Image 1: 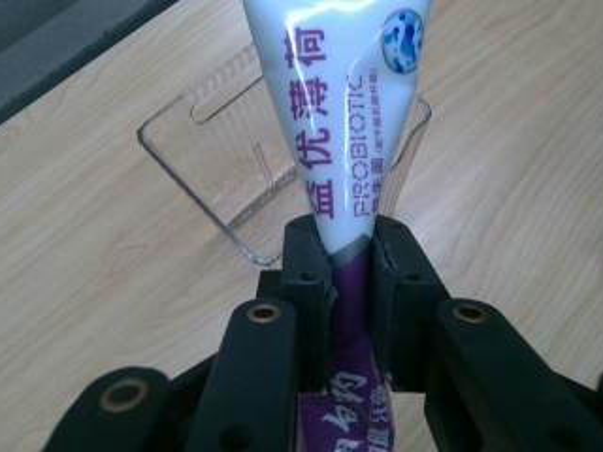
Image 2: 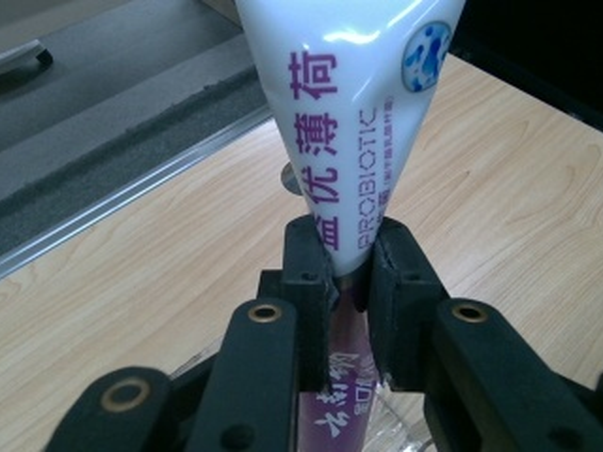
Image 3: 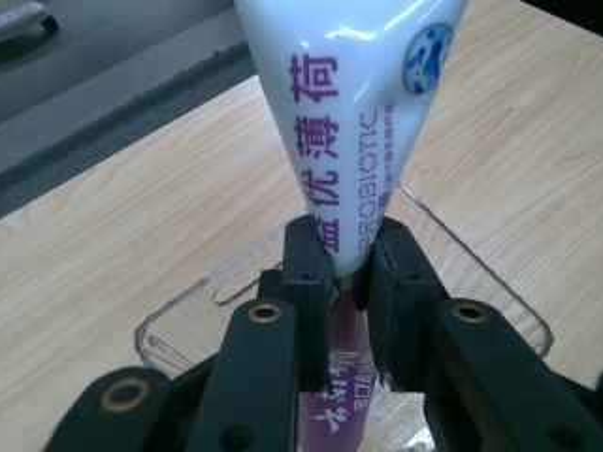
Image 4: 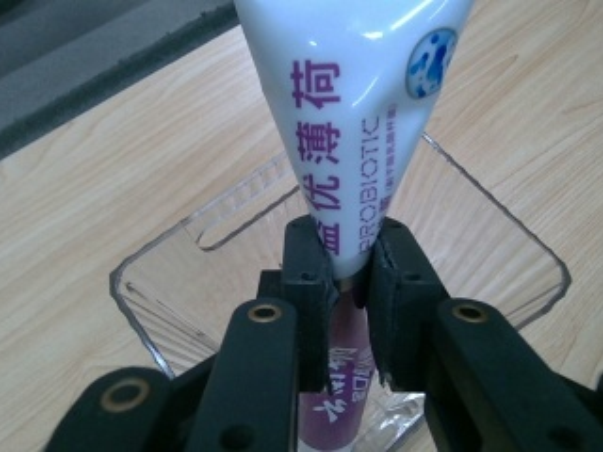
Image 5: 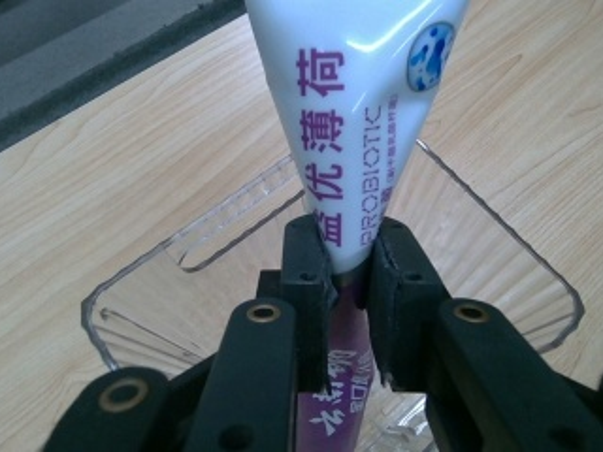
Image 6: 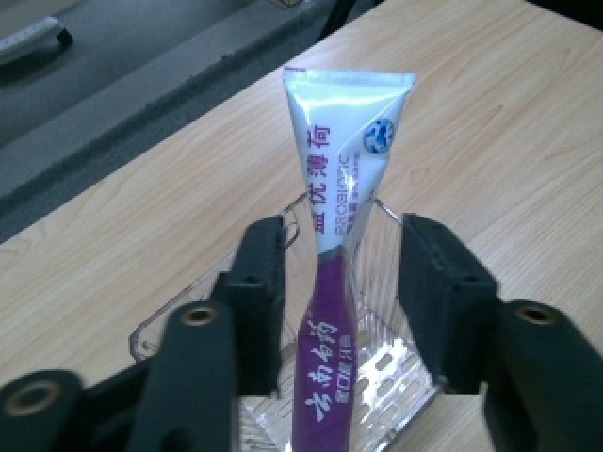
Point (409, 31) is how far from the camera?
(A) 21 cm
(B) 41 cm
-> B
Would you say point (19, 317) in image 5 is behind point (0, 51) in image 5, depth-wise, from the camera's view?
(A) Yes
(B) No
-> B
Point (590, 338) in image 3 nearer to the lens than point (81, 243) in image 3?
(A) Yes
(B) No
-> A
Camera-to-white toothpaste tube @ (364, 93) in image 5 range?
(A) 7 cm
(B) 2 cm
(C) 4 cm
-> A
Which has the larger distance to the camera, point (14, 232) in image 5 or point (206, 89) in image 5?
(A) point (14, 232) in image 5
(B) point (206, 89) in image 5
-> B
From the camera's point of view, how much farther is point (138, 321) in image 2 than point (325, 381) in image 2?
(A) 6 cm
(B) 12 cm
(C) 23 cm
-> C
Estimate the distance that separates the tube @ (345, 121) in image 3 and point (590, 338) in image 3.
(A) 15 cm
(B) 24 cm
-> B
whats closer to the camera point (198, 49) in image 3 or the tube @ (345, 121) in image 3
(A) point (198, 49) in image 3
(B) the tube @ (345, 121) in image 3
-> B
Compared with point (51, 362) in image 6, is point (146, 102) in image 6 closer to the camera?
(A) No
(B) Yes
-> A
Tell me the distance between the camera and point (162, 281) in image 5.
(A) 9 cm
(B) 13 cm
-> B
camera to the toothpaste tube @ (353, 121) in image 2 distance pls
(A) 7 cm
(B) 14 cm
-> A
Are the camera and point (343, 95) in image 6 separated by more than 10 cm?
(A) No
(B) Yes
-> B
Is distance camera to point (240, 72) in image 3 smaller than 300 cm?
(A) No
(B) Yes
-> B
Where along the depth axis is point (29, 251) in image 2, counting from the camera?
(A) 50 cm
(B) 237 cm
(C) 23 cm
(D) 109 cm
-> D
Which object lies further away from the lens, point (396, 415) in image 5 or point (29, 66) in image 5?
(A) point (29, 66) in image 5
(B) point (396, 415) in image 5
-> A
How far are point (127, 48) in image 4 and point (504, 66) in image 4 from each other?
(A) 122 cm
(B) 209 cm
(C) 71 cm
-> A
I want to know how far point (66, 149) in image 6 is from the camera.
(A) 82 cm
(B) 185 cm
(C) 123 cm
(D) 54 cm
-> C
